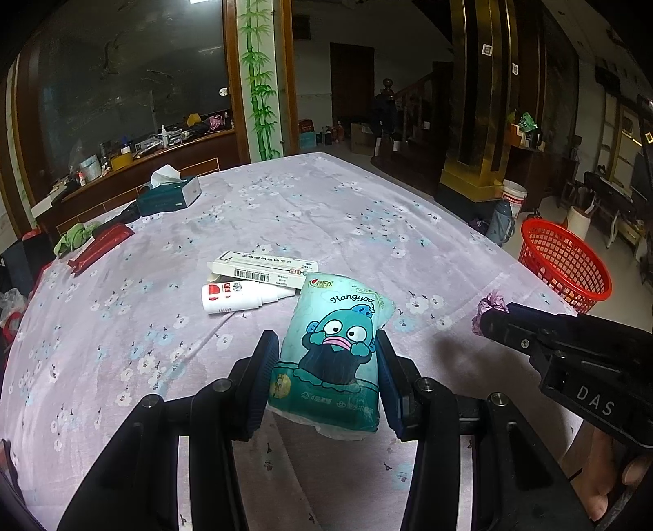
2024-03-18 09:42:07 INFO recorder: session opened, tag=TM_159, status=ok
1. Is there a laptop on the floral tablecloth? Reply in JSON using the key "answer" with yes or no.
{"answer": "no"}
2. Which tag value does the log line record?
The log line records the tag TM_159.
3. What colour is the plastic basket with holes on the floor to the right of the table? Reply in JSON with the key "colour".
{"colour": "red"}
4. Tell me how far into the scene the small white bottle at (241,295) sits, measured from the camera. I need it in cm. Round it.
The small white bottle at (241,295) sits about 23 centimeters away.
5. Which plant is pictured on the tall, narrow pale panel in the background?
Bamboo
